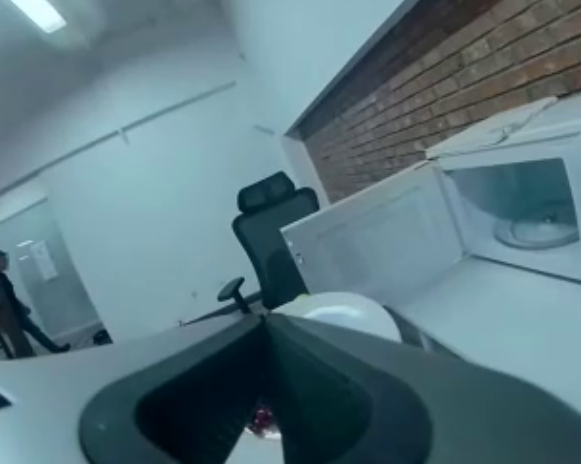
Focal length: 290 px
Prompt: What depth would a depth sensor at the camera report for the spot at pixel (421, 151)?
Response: 1.22m

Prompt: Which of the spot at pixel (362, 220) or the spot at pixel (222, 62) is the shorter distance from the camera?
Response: the spot at pixel (362, 220)

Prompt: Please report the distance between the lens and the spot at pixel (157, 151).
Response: 2.67m

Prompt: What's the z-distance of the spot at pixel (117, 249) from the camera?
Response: 2.77m

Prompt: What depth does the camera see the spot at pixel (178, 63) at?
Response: 2.52m

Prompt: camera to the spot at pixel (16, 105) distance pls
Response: 2.21m

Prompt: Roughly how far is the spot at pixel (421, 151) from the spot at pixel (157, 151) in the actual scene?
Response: 2.47m

